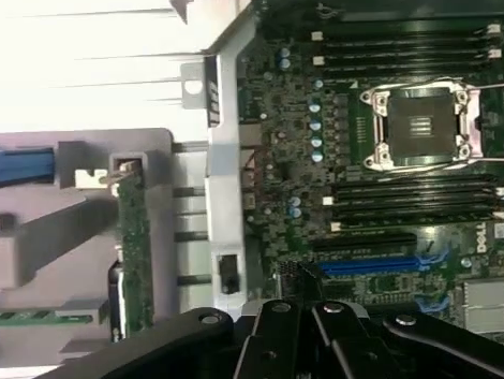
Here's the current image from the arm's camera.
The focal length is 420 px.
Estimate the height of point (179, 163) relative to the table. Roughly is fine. Its height is 0 centimeters.
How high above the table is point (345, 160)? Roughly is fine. Its height is 2 centimeters.
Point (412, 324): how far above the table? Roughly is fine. Its height is 28 centimeters.
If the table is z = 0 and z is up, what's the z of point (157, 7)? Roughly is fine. Its height is 0 centimeters.
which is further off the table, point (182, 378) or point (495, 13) Point (182, 378) is higher.
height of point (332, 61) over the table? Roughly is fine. Its height is 2 centimeters.
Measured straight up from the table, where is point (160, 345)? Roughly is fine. Its height is 29 centimeters.
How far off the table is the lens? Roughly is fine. The camera is at 37 centimeters.
